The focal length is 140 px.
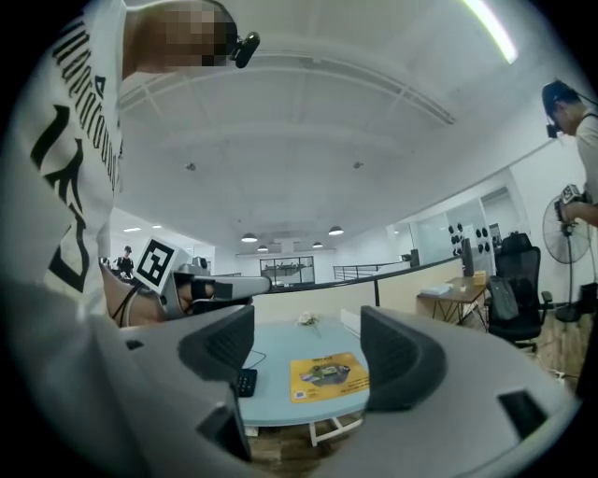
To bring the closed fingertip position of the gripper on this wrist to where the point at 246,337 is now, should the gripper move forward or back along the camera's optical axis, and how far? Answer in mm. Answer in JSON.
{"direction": "back", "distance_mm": 30}

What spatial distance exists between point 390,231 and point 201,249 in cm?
722.8

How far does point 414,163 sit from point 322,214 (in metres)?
3.64

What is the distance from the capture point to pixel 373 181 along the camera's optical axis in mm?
3962

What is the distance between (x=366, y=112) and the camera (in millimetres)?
1926

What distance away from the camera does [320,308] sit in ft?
3.53

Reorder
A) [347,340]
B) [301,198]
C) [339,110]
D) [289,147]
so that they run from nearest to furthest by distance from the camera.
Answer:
[347,340], [339,110], [289,147], [301,198]

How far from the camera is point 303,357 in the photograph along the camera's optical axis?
55.1 cm

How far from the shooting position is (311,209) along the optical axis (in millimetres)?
5219

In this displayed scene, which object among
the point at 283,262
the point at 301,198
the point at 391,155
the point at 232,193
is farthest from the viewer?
the point at 283,262

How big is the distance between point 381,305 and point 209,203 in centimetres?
465.5

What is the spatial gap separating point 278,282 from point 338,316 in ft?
20.40

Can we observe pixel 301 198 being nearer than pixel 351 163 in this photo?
No

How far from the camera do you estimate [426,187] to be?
2.47 m

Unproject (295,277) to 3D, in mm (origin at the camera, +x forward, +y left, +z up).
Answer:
(6963, 453, -2121)

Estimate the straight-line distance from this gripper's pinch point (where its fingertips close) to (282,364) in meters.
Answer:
0.66

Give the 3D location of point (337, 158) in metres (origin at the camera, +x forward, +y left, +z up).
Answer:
(3.043, -0.785, 1.854)

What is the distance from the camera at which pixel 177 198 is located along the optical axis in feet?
9.57

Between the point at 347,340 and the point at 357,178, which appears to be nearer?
the point at 347,340

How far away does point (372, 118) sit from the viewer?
202.5cm

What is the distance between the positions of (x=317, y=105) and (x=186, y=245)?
638.0 centimetres

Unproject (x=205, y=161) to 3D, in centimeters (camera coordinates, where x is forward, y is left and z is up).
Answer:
(248.4, 217.6, 162.5)

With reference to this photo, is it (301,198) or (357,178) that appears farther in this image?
(301,198)

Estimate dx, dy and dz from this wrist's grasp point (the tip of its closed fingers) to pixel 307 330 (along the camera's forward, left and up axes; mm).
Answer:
(744, -29, -586)

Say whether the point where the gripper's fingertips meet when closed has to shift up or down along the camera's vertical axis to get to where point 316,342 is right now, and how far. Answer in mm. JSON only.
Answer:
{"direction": "down", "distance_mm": 550}

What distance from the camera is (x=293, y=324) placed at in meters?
0.96

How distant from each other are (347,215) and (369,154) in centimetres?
298.2
